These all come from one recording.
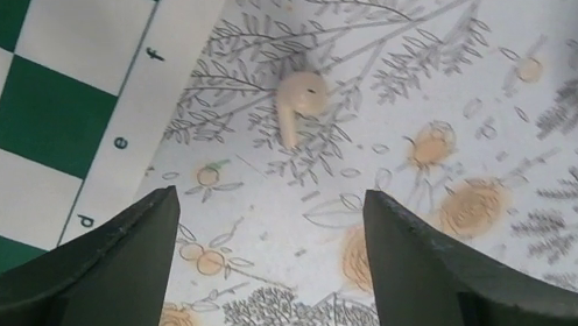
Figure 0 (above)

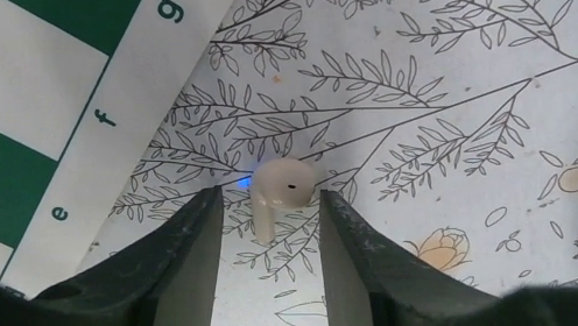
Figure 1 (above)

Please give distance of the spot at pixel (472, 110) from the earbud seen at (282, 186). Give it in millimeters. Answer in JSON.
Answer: {"result_mm": 59}
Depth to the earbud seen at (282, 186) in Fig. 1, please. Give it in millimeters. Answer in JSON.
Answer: {"result_mm": 148}
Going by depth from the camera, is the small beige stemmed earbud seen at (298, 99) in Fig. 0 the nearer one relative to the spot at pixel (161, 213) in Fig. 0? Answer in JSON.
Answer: {"result": false}
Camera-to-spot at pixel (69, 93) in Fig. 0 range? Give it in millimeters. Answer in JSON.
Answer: {"result_mm": 175}
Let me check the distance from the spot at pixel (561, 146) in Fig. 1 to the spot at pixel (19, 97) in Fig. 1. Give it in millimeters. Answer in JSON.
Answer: {"result_mm": 158}
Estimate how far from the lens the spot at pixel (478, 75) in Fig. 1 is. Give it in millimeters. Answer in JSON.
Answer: {"result_mm": 140}
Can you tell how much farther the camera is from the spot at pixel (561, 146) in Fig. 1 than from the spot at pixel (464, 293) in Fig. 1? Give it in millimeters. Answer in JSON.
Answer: {"result_mm": 76}
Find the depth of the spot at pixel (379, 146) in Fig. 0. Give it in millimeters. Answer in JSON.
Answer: {"result_mm": 202}
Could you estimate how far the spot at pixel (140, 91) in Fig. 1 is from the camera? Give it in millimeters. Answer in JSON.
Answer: {"result_mm": 137}
